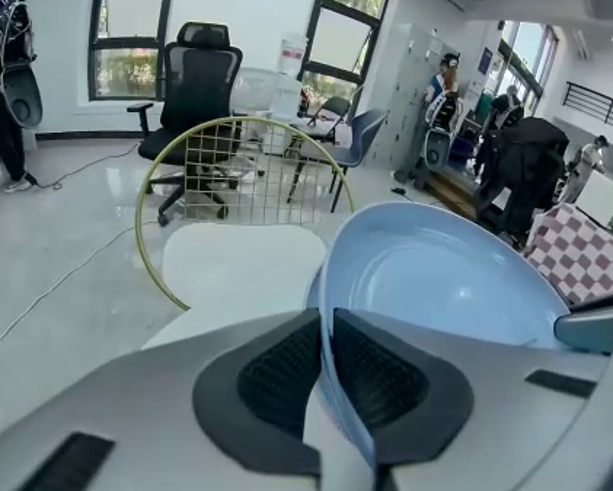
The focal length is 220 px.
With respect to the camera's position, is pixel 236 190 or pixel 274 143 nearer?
pixel 236 190

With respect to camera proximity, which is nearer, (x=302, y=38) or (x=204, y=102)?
(x=204, y=102)

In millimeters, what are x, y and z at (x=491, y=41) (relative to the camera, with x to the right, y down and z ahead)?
(3021, -3170, 1872)

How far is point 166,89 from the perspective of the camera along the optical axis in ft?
3.439

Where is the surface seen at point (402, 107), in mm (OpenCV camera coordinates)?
(1138, -1608, 2113)

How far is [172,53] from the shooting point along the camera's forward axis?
0.935m

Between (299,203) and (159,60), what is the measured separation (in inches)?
91.27

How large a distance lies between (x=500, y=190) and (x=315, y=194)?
1406mm

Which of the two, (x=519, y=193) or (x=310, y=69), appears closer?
(x=519, y=193)

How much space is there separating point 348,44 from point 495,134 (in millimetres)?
2210

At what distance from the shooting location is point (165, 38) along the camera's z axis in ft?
4.997

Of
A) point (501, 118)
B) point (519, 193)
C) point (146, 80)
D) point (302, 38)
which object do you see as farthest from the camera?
point (501, 118)

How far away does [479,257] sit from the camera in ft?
0.510

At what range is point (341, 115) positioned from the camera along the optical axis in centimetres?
179.4

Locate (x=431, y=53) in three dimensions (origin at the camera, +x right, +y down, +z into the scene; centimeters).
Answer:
(144.6, -216.9, 168.7)

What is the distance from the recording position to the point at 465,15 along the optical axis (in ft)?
5.178

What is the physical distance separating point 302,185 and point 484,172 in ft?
4.941

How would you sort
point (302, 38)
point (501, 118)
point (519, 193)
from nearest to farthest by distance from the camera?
point (519, 193), point (302, 38), point (501, 118)

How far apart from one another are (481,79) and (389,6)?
206.7 centimetres

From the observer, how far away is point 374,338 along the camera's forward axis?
0.087 metres

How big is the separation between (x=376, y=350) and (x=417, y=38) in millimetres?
2946

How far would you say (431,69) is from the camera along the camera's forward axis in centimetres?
182.3

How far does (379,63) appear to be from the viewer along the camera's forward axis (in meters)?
2.035
